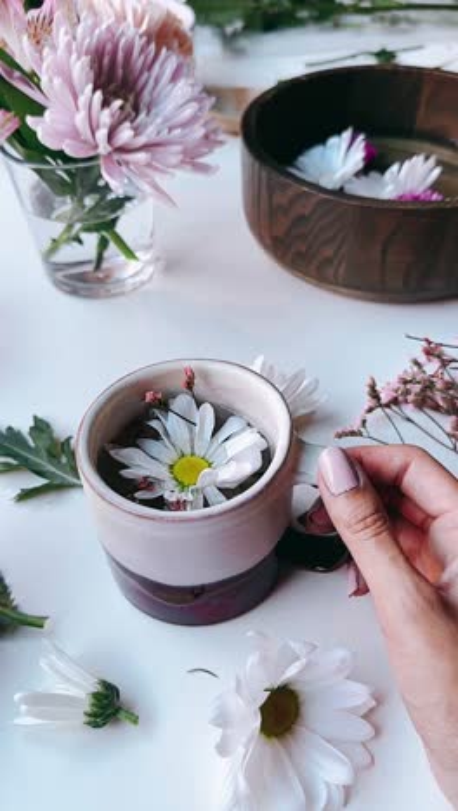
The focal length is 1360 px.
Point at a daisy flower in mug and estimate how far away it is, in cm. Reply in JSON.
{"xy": [191, 456], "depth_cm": 52.1}
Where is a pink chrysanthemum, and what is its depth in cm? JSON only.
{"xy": [124, 104], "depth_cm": 57.4}
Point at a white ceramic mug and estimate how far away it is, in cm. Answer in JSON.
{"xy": [209, 536], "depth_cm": 47.8}
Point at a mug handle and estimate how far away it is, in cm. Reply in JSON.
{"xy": [297, 532], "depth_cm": 54.3}
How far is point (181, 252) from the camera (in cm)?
71.4
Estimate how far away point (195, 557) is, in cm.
48.6
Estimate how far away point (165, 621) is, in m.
0.53
